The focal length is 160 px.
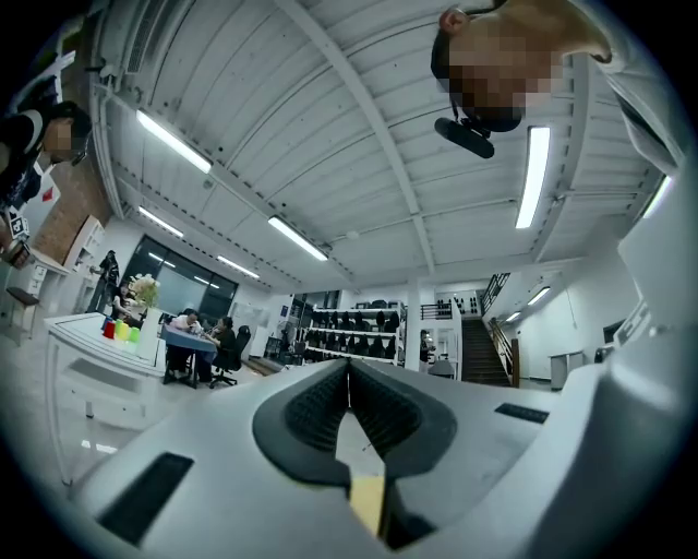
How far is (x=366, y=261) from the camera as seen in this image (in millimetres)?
3551

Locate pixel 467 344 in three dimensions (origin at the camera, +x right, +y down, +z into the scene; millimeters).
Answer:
(4286, 2321, 4945)

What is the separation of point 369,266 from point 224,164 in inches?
129.31

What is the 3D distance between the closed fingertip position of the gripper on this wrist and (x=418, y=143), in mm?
1986

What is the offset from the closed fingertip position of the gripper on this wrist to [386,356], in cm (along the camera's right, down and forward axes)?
(64.8, 124.0, 248.8)

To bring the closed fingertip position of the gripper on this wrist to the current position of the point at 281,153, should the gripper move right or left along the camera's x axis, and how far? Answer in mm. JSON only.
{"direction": "left", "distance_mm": 776}

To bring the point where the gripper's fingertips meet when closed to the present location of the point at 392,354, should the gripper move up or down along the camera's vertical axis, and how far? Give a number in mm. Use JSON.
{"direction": "down", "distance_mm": 1173}

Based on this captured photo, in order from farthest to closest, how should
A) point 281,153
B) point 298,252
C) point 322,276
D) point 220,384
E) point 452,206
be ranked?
point 322,276 > point 298,252 > point 220,384 > point 452,206 > point 281,153

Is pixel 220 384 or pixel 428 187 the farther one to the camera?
pixel 220 384

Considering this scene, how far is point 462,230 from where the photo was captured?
224.5cm

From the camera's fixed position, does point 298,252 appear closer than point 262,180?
No

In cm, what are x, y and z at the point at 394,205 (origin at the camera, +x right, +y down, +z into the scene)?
(63.6, -101.2, 210.2)

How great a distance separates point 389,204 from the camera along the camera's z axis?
6.900 ft

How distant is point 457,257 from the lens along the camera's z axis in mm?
2862

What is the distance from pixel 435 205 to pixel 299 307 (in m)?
5.566

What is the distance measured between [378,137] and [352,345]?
3.076 m

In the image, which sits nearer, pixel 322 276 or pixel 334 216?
pixel 334 216

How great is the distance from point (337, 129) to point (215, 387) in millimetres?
3932

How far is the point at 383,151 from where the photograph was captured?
1.460 meters

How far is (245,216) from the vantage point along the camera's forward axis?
2656mm

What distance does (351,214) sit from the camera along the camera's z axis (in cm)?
238.4

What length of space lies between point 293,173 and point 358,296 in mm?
5698

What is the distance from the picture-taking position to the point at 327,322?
3.452 meters

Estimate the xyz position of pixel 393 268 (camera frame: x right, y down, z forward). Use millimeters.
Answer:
(1022, -264, 3626)

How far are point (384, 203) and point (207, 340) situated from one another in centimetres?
336.2

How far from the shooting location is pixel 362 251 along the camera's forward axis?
3239mm

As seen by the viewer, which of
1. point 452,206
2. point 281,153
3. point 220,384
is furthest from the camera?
point 220,384
